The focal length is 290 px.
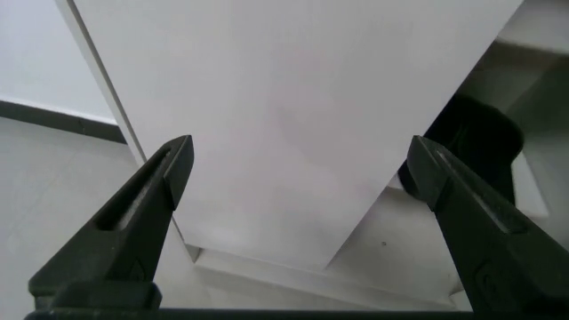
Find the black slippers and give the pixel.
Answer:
(470, 141)

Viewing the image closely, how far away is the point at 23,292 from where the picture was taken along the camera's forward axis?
479 mm

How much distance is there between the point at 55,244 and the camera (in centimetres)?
52.5
